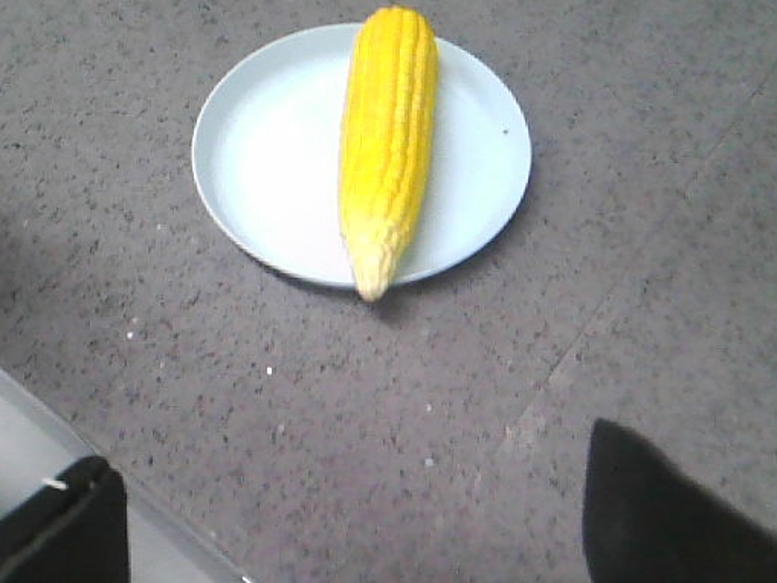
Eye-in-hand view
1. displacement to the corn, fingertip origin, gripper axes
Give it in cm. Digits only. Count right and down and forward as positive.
1.7, -3.1, 29.4
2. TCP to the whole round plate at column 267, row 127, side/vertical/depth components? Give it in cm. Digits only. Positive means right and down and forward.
-5.1, -1.2, 34.5
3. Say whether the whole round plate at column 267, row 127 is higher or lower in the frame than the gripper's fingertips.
higher
